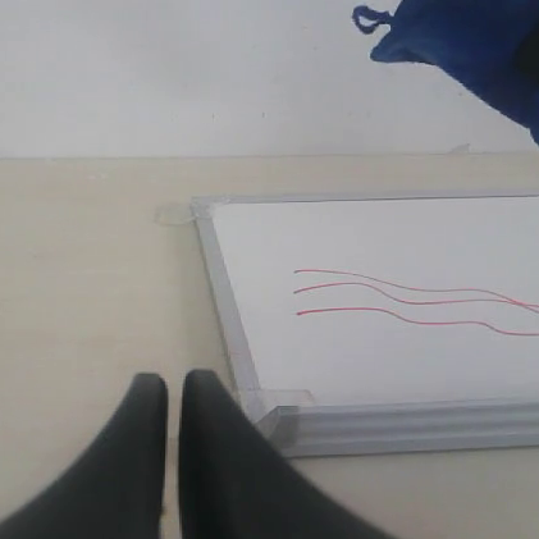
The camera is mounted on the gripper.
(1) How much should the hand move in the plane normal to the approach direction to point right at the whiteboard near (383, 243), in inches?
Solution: Shift 6.6 inches to the right and 3.3 inches down.
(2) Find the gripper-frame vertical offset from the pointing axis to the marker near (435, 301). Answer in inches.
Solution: The up/down offset of the marker near (435, 301) from the tool axis, in the gripper frame, is 4.0 inches down.
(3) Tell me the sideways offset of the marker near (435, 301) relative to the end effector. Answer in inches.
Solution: Looks like 7.2 inches to the right.
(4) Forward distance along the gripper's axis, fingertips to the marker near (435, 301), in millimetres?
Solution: I'd say 318 millimetres.
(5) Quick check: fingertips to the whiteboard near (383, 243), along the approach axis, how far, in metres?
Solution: About 0.397 metres.
